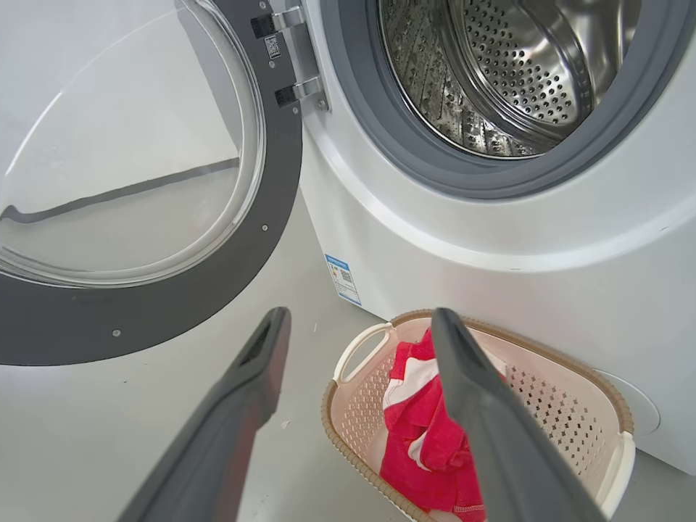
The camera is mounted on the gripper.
- Say how far the surface at (96, 77) is from the drum at (524, 72).
a: 23.2 inches
b: 11.0 inches
- a: 23.2 inches
- how far away is the drum at (524, 72) from the camera in this shot
a: 5.4 inches
b: 22.3 inches
c: 11.0 inches
- b: 22.3 inches
- Please report the distance between the lens and the surface at (96, 77).
a: 25.8 inches
b: 3.2 inches
c: 6.4 inches
d: 12.9 inches
- d: 12.9 inches
- Tell me the distance from the viewpoint to the surface at (55, 376).
a: 31.7 inches
b: 58.3 inches
- a: 31.7 inches
